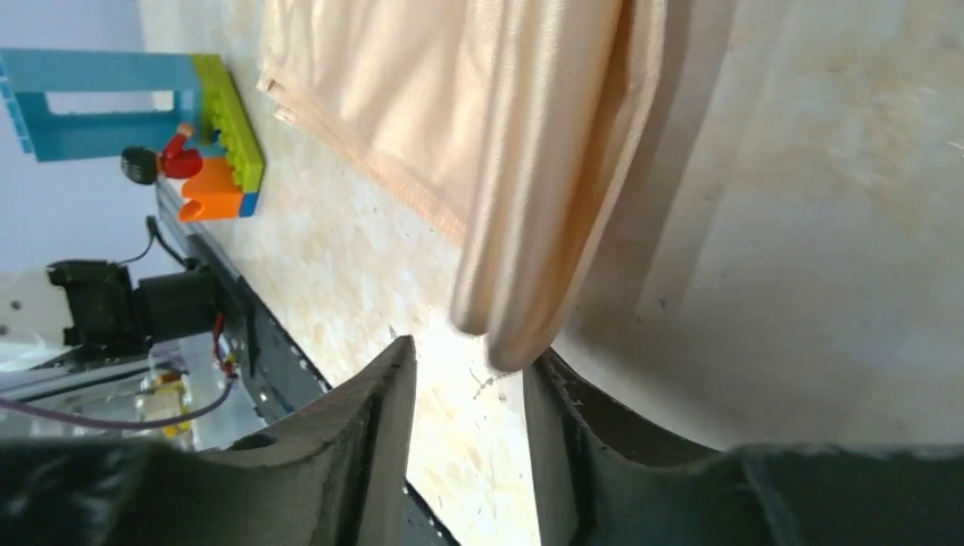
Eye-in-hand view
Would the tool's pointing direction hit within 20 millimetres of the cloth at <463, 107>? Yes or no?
no
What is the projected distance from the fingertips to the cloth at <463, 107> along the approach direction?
~2.6 inches
